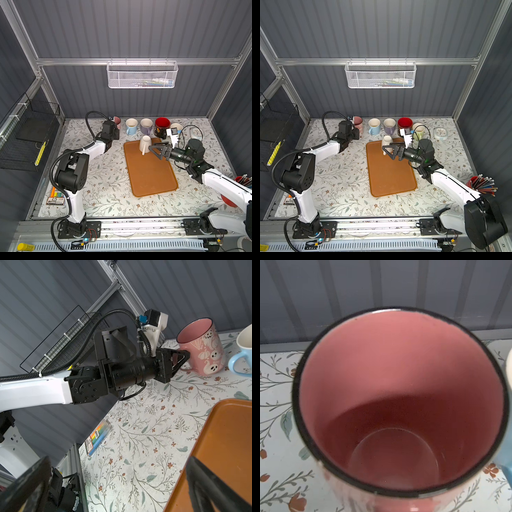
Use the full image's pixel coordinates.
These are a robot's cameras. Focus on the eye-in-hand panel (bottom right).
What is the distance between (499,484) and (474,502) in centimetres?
3.1

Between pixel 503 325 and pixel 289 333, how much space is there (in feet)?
1.052

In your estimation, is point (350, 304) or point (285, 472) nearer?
point (285, 472)

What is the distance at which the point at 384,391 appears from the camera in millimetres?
150

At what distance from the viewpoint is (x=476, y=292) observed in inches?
12.14

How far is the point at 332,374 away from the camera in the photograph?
118 mm

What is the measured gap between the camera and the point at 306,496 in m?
0.217

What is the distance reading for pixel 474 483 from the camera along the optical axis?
21.4 cm

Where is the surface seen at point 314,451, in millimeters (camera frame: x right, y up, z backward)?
(-24, -21, -81)

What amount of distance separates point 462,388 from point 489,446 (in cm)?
4.3

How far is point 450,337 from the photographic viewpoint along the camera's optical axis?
0.379 feet

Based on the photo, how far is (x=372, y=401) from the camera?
15.3 centimetres

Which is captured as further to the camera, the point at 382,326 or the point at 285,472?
the point at 285,472

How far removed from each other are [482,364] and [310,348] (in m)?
0.077

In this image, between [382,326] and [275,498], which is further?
[275,498]

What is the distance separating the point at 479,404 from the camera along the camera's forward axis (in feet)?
0.354

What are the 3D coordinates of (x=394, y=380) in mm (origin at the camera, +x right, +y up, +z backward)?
(6, 3, -145)

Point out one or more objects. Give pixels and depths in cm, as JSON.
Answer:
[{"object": "upright pink mug", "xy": [400, 390], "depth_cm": 15.0}]
